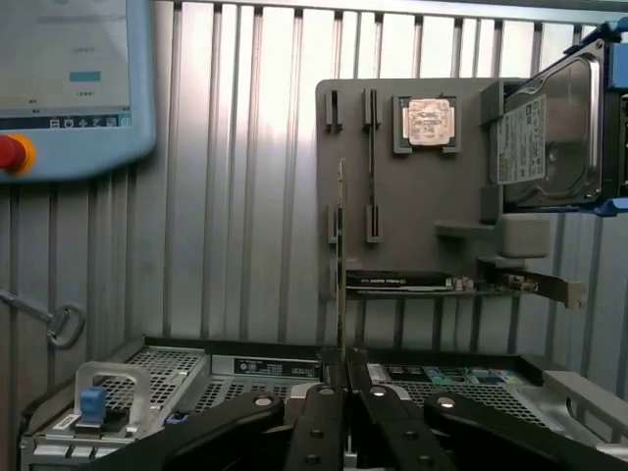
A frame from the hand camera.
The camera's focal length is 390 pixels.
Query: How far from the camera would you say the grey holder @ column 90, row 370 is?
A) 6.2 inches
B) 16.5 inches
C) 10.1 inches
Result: C
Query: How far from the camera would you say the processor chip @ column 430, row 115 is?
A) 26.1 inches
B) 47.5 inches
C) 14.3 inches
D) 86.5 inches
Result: C
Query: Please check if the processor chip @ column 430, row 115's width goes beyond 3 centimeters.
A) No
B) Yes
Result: B
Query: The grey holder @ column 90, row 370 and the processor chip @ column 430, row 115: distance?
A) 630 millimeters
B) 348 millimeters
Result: B
